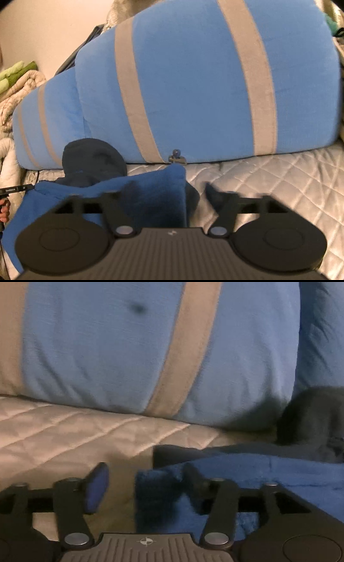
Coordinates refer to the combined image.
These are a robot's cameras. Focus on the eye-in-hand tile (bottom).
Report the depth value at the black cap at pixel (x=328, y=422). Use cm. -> 25.7
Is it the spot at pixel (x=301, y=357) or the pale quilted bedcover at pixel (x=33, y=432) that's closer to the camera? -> pale quilted bedcover at pixel (x=33, y=432)
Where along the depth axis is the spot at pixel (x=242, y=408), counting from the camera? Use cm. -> 29.4
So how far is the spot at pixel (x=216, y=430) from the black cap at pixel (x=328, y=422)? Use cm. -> 15.4
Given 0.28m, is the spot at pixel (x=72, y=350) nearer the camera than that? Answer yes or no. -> yes
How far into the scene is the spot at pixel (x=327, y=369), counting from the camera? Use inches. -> 12.0
